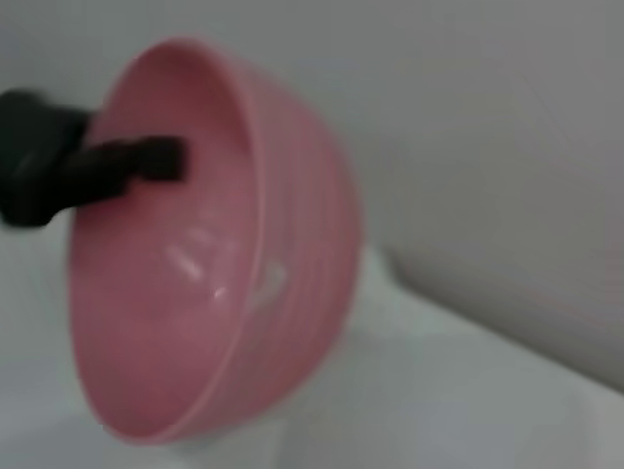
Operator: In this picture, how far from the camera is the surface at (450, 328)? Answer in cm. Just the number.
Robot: 50.0
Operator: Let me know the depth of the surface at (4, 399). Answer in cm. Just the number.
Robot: 55.4
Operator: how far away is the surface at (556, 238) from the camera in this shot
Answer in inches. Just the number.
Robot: 17.7
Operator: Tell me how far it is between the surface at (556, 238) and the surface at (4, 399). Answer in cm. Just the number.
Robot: 35.1
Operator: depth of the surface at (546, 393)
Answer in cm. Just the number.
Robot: 44.5
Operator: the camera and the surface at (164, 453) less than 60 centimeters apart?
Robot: Yes
